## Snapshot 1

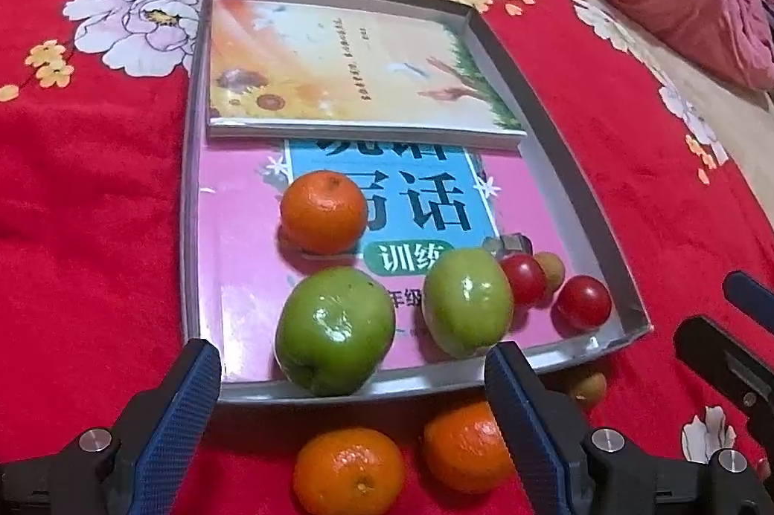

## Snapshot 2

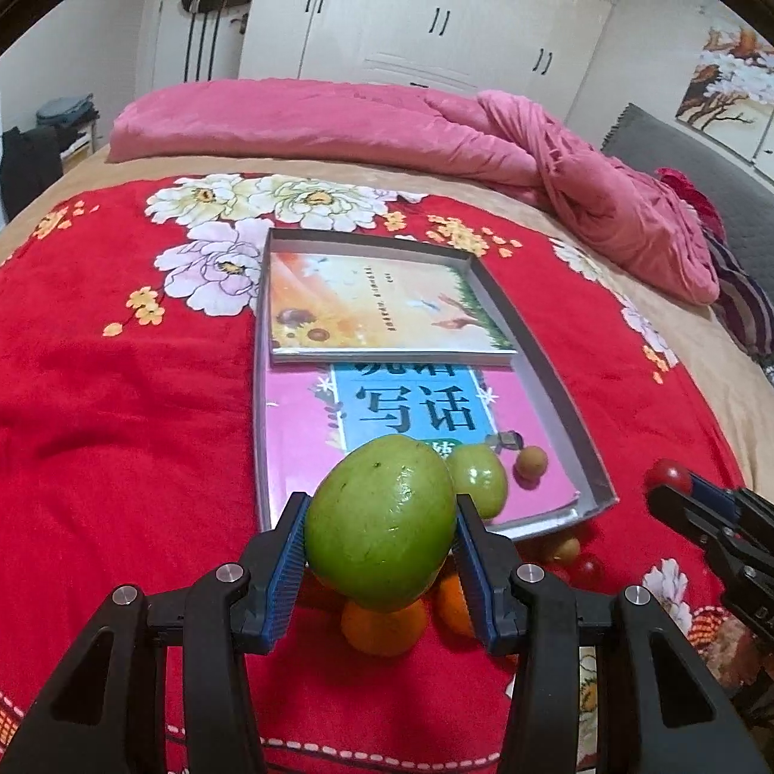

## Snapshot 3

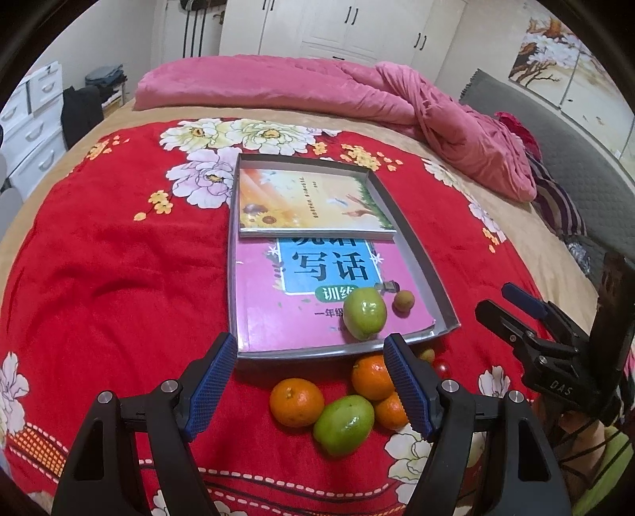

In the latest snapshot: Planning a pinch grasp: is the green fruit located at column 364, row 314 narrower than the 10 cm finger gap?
Yes
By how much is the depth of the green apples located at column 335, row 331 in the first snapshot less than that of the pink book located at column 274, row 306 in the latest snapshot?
7.2 cm
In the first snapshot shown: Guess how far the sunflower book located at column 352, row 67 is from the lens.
About 29.1 cm
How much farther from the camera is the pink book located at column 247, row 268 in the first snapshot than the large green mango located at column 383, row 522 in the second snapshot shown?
11.1 cm
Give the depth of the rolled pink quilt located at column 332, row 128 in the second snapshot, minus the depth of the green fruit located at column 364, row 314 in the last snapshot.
32.7 cm
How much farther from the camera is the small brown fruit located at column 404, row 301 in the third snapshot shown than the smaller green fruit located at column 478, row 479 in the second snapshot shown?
5.3 cm
